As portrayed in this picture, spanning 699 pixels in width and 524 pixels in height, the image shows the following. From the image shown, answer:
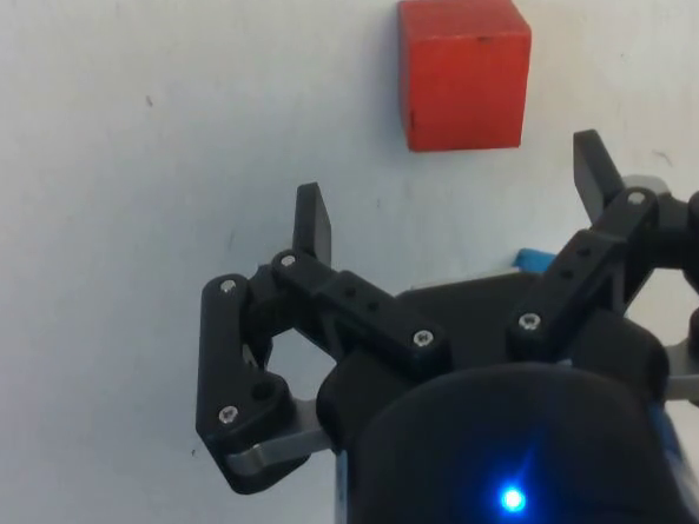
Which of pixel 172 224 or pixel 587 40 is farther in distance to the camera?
pixel 172 224

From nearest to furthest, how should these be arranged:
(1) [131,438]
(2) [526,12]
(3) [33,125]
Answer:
(2) [526,12], (3) [33,125], (1) [131,438]

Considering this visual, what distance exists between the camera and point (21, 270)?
0.40 meters

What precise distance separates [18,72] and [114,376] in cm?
19.1

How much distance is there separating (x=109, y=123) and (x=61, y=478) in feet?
0.90

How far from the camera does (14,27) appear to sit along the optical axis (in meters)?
0.32

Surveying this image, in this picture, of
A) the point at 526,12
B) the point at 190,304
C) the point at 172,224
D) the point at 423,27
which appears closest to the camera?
the point at 423,27

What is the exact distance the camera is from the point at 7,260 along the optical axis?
39.1cm

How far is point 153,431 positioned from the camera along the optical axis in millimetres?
472

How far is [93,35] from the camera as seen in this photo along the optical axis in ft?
1.06

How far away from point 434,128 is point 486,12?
52mm

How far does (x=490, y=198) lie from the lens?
37.8cm

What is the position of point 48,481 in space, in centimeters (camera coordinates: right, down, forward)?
(-20.6, 15.1, 49.7)

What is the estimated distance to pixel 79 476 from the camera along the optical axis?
495 millimetres

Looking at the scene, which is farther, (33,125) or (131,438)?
(131,438)

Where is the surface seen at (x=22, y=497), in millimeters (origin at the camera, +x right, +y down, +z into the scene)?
(-228, 165, 506)

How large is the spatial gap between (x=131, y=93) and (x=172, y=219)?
0.228 feet

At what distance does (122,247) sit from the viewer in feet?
1.27

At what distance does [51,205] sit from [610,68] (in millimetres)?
283

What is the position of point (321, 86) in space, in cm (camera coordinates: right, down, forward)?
(-1.3, -8.3, 33.9)

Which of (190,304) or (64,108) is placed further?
(190,304)

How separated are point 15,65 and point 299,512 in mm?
357

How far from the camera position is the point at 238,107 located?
344 millimetres
